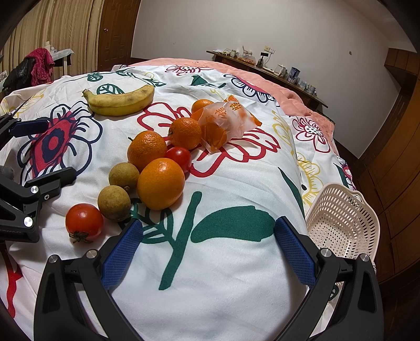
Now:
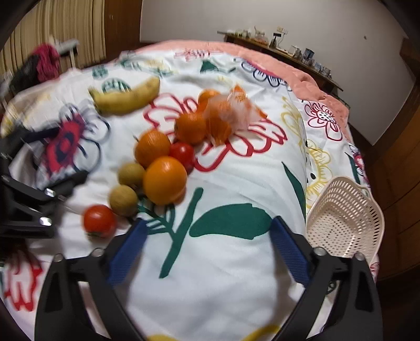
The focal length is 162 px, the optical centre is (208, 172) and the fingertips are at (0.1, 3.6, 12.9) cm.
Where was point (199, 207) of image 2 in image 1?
[199, 211]
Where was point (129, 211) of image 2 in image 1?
[120, 214]
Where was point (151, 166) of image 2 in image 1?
[146, 167]
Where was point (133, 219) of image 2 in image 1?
[125, 223]
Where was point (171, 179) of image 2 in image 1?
[169, 179]
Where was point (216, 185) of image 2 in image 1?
[215, 189]
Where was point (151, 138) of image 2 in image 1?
[148, 138]
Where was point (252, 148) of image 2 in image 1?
[248, 154]
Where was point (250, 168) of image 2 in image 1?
[248, 172]
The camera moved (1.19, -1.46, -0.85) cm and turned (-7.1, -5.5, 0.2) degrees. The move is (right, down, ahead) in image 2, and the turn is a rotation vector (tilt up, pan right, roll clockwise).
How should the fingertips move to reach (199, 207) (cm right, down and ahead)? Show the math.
Match in image 1: (199, 211)
Lens distortion: small
Without the rotation = (199, 211) rotated by (7.1, 5.5, -0.2) degrees = (215, 190)
Shift in y = 190 - 207 = -17 px
Pixels from centre = 190 - 172 = 18 px
Depth = (focal length * move down - pixels from centre * move ahead) / shift = (162 * (-1.46) - 18 * (-0.85)) / (-17) = (-236.52 - (-15.3)) / (-17) = -221.22 / (-17) = 13.0 cm
Right of the camera = (x - centre x) * depth / focal length = (199 - 208) * 13.0 / 162 = -0.7 cm
Down from the camera = (y - centre y) * depth / focal length = (207 - 172) * 13.0 / 162 = 2.8 cm
From the fingertips = (right, down, depth) - fingertips = (-0.7, 2.8, 13.0) - (0.1, 3.6, 12.9) = (-0.8, -0.8, 0.1) cm
Would closing now pinch that exact spot? yes
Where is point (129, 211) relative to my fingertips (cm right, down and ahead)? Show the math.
Match in image 1: (120, 214)
Lens distortion: noticeable, but triangulation still works here
Without the rotation = (120, 214) rotated by (7.1, 5.5, -0.2) degrees = (141, 192)
Shift in y = 192 - 211 = -19 px
Pixels from centre = 192 - 172 = 20 px
Depth = (focal length * move down - pixels from centre * move ahead) / shift = (162 * (-1.46) - 20 * (-0.85)) / (-19) = (-236.52 - (-17)) / (-19) = -219.52 / (-19) = 11.6 cm
Right of the camera: about -6.4 cm
Down from the camera: about 3.1 cm
From the fingertips = (right, down, depth) - fingertips = (-6.4, 3.1, 11.6) - (0.1, 3.6, 12.9) = (-6.5, -0.5, -1.3) cm
Would closing now pinch that exact spot? no
